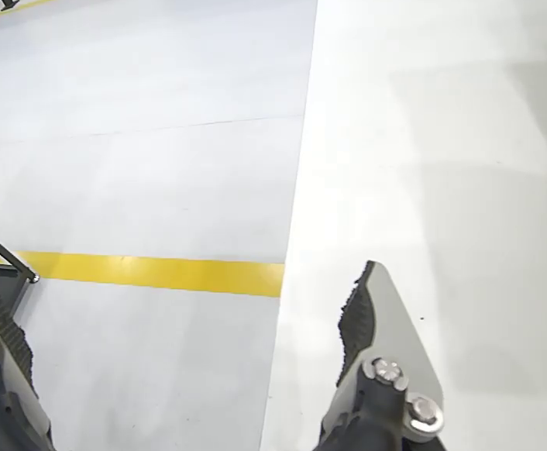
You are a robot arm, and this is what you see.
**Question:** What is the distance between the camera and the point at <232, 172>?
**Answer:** I'd say 1207 millimetres.

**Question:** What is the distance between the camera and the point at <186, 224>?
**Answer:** I'd say 1101 millimetres.

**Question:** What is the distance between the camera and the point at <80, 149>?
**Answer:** I'd say 1357 millimetres.

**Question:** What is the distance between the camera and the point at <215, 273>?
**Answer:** I'd say 1001 millimetres.

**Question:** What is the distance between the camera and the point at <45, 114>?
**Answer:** I'd say 1535 millimetres.

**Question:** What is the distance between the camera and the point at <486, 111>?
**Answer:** I'd say 347 millimetres.

